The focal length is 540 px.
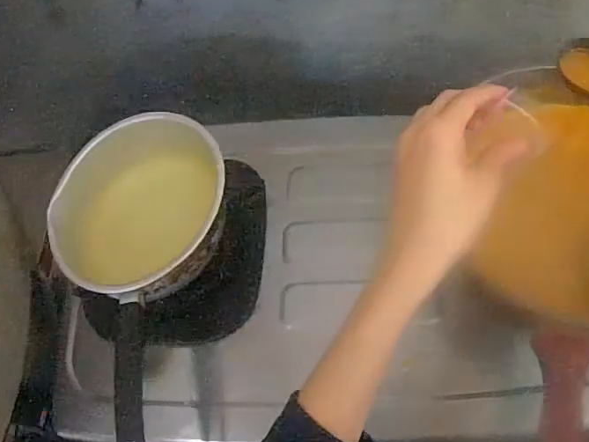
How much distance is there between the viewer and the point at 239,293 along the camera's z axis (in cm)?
54.7

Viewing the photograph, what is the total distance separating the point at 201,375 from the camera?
529mm

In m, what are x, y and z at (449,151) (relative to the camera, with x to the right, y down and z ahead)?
(0.086, -0.040, 0.295)

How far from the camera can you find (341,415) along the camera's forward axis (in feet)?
1.026

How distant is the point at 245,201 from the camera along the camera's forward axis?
598mm

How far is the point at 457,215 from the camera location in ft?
0.956

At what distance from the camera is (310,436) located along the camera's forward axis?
330 millimetres

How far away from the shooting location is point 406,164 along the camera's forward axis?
0.306 m

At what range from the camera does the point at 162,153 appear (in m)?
0.605

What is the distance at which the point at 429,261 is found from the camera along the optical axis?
0.296 meters
